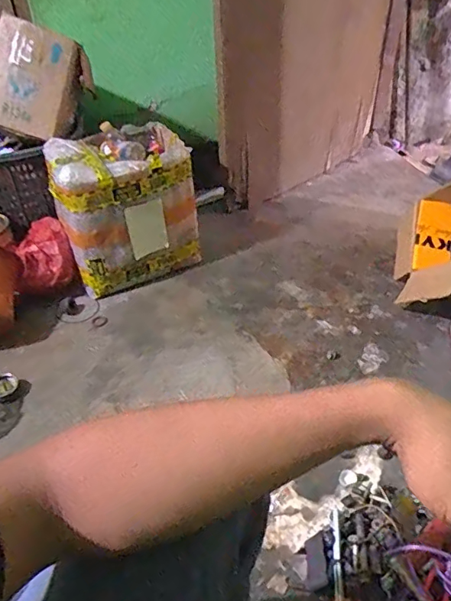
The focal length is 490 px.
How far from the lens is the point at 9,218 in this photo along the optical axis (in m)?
1.329

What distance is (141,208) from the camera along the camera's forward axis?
1.170 m

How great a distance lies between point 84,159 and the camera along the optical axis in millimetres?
1109

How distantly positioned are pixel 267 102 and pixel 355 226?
1.528ft

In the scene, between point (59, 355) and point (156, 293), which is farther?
point (156, 293)

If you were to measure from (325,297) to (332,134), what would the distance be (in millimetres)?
749

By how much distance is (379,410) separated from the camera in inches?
11.60

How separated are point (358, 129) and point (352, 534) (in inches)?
57.27

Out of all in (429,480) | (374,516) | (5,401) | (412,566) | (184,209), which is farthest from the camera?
(184,209)

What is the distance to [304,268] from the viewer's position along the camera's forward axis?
53.13 inches

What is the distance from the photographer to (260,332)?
116.6 cm

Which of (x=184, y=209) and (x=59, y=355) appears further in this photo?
(x=184, y=209)

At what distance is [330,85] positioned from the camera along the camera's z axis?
161.8 centimetres

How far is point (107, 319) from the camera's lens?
121.7 centimetres

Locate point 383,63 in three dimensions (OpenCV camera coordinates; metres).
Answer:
(0.554, -0.831, 1.748)

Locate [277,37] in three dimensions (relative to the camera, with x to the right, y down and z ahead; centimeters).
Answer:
(14.7, -75.3, 141.9)

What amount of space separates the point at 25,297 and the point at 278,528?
31.81 inches

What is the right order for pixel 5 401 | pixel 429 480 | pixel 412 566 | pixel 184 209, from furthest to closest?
pixel 184 209
pixel 5 401
pixel 412 566
pixel 429 480

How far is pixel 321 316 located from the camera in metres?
1.204

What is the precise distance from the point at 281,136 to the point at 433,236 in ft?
2.100

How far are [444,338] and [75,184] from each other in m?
0.888

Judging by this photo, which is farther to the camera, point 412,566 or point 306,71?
point 306,71

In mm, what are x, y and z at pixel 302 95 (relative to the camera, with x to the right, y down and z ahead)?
(245, -654, 1580)
